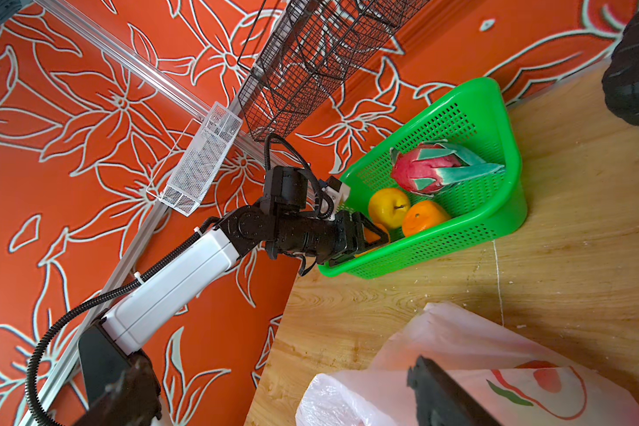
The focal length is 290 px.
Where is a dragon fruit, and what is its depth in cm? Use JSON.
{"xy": [441, 163], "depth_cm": 47.7}
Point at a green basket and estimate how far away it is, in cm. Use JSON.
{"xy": [473, 107], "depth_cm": 48.5}
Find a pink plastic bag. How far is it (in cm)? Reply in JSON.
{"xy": [572, 416], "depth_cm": 21.6}
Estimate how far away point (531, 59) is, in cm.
46.8
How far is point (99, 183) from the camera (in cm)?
72.6
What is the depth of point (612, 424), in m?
0.212
